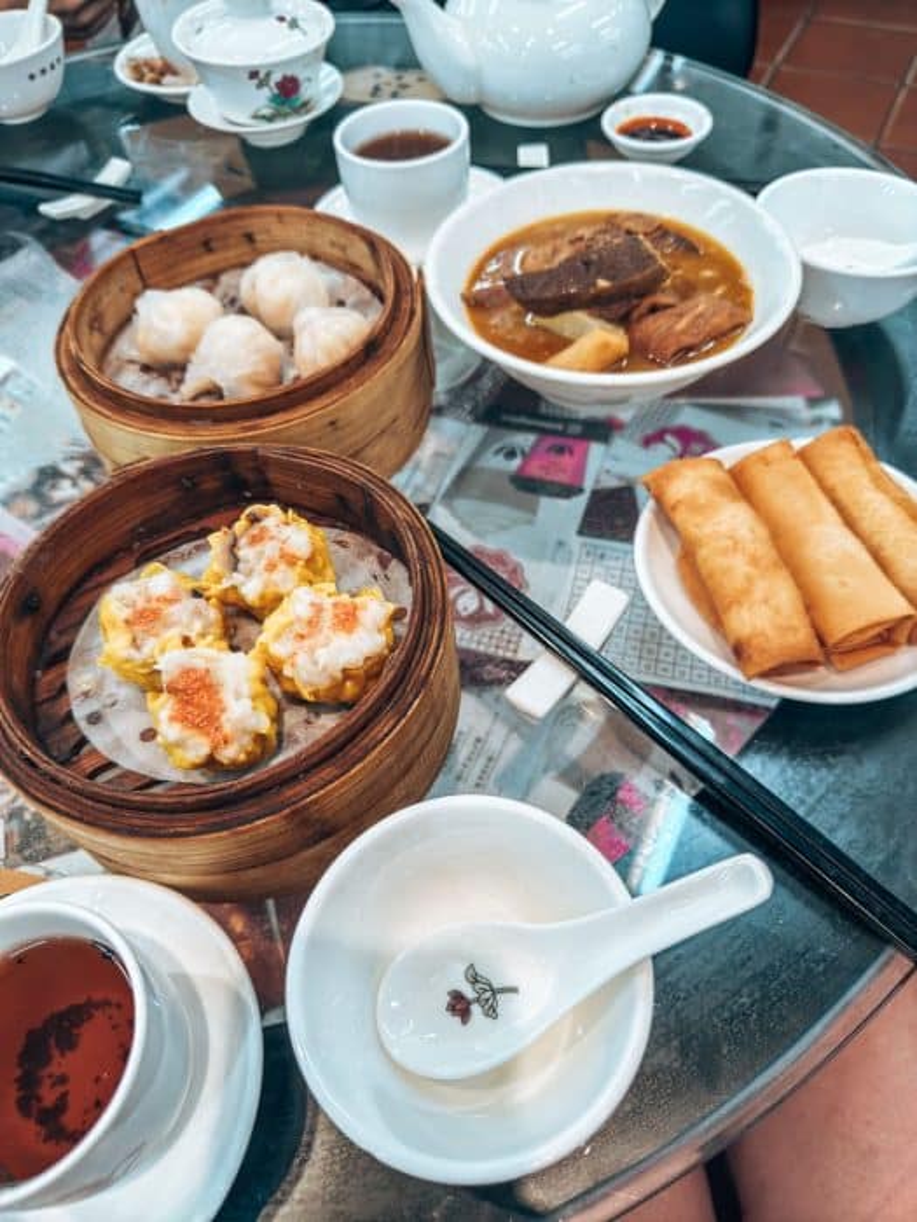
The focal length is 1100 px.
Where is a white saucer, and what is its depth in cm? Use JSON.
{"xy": [213, 1053], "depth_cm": 31.9}
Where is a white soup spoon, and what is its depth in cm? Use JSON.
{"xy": [537, 969], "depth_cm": 33.5}
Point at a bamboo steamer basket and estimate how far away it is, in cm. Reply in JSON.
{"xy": [287, 412], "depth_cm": 44.0}
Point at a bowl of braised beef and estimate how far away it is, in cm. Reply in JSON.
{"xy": [613, 278], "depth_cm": 49.3}
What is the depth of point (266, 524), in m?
0.405
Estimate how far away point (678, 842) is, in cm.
38.0
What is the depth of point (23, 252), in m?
0.605
